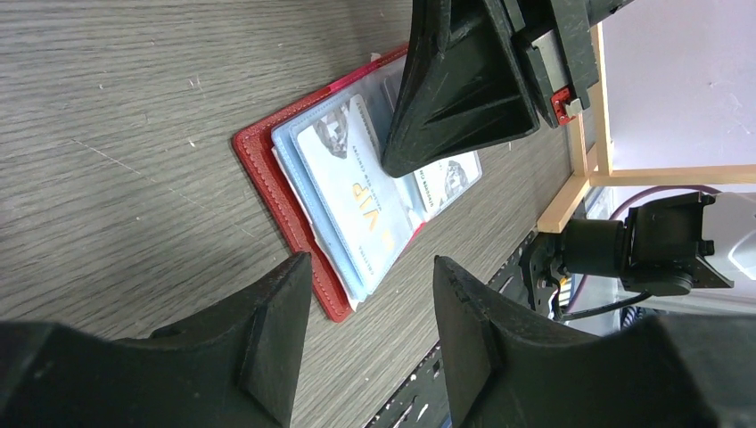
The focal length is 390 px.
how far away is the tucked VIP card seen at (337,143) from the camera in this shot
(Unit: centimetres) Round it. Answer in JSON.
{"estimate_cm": 18}
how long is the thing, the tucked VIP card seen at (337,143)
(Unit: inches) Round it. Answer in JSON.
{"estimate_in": 3}
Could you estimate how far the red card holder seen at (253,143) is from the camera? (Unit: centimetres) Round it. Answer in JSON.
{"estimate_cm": 16}
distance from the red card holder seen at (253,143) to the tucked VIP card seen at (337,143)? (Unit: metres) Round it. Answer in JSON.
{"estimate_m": 0.04}
